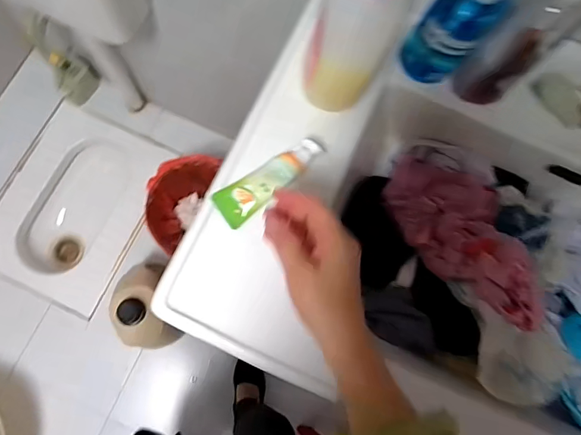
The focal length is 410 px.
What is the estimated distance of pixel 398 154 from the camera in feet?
1.961

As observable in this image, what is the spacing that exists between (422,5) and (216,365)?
1.078m

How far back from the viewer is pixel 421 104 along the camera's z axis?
568 millimetres

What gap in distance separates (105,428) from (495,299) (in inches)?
44.37

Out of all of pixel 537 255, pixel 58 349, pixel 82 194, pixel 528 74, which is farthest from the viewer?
pixel 82 194

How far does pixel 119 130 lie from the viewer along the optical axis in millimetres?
1361

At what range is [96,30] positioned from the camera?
903 mm

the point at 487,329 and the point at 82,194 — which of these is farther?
the point at 82,194

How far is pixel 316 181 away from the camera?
1.523ft

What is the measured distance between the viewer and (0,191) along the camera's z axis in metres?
1.250

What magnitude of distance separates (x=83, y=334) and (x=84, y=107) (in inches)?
28.11

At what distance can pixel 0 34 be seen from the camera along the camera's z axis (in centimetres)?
118.1

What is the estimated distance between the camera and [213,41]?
1.381 meters

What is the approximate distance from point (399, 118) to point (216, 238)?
30.9cm

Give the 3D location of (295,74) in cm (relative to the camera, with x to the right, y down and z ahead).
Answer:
(0.5, -17.3, 48.5)

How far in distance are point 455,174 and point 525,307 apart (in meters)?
0.177

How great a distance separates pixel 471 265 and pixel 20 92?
1.413m

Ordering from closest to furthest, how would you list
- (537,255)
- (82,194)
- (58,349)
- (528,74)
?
(528,74) → (537,255) → (58,349) → (82,194)

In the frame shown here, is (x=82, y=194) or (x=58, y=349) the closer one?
(x=58, y=349)

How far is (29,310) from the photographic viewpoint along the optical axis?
130.2cm

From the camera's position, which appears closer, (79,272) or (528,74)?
(528,74)

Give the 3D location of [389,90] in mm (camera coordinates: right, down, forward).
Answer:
(120, -158, 511)

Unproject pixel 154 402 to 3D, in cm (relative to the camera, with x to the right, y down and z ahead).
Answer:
(-39.1, 52.2, 119.9)
